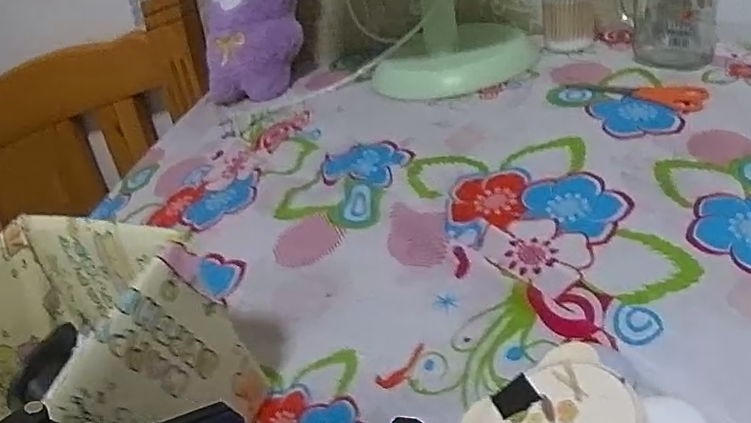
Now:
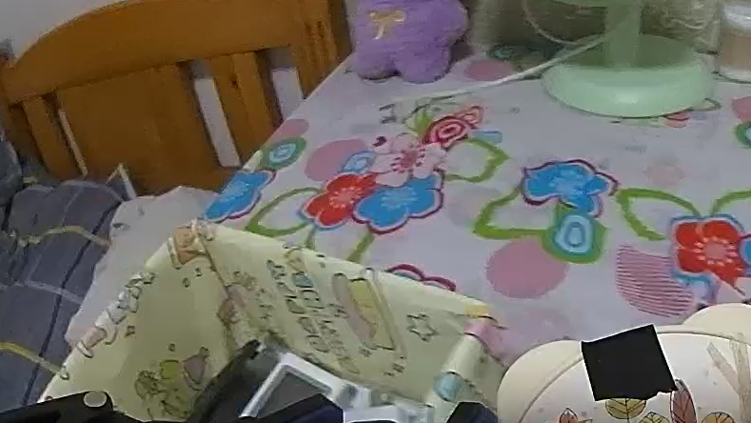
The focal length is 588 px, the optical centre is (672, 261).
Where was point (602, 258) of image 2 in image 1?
[380, 222]
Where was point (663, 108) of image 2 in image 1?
[478, 84]
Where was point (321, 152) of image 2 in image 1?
[169, 172]
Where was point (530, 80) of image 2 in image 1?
[361, 81]
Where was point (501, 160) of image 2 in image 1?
[309, 151]
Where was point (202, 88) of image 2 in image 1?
[94, 141]
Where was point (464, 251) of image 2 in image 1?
[261, 234]
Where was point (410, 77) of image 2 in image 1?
[255, 97]
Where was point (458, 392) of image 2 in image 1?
[137, 307]
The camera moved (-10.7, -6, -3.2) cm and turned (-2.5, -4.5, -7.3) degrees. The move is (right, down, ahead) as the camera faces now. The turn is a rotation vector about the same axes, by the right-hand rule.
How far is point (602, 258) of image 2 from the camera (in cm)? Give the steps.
Same point in image 1: (380, 222)
Lens distortion: too large to triangulate
Depth by eye ~ 38.1 cm
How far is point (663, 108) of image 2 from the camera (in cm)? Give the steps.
Same point in image 1: (478, 84)
Lens distortion: too large to triangulate
Depth by eye ~ 53.3 cm
